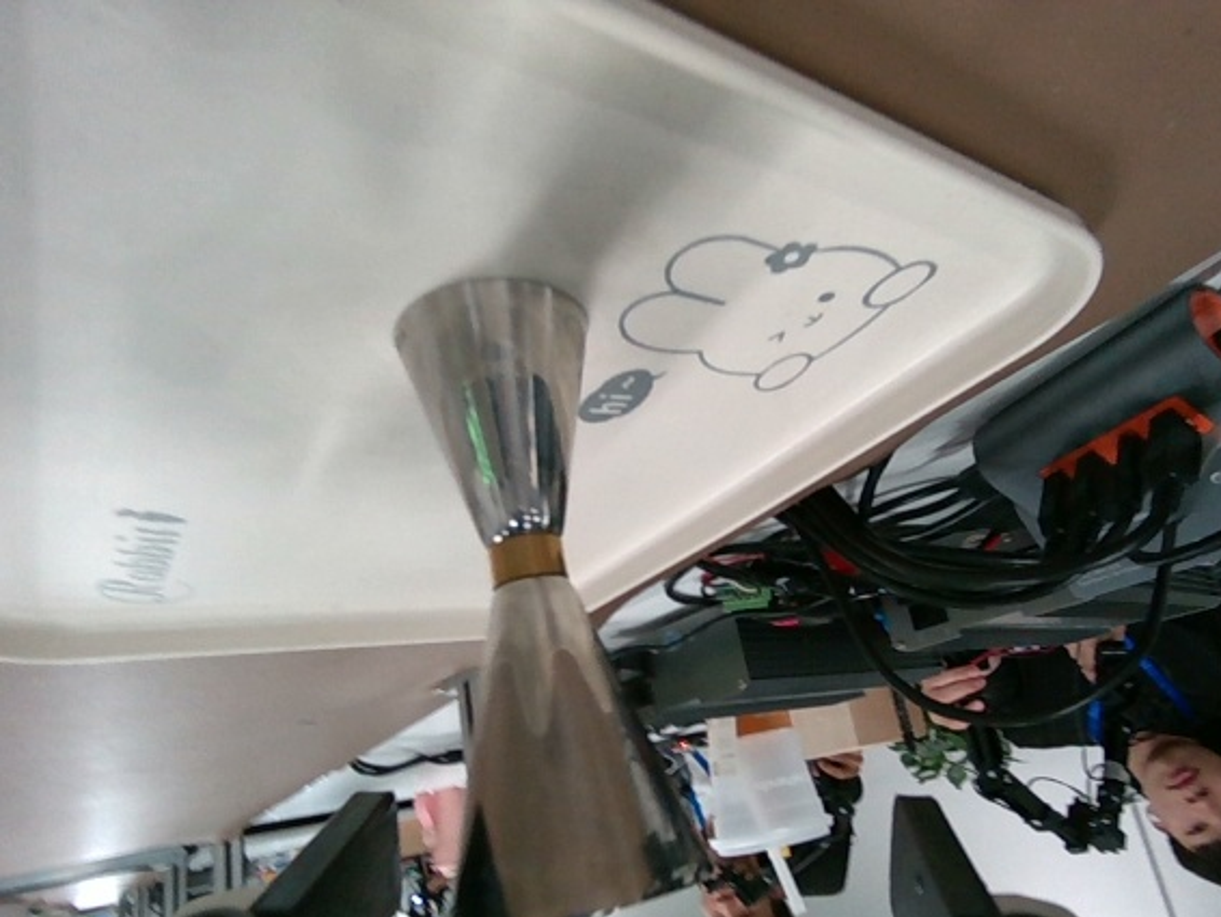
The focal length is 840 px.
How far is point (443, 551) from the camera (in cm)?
30.1
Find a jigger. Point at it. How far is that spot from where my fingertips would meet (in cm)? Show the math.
Where the fingertips would meet: at (644, 843), depth ≈ 16.4 cm
Jigger: at (577, 825), depth ≈ 13.1 cm
Forward = object depth - fingertip depth = 13.1 - 16.4 = -3.3 cm
Right of the fingertips ≈ -0.9 cm
Down from the fingertips ≈ -1.6 cm
Distance = √(forward² + right² + down²) = √((-3.3)² + (-0.9)² + (-1.6)²) = 3.8 cm
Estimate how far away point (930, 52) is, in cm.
13.2
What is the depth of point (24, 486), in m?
0.196
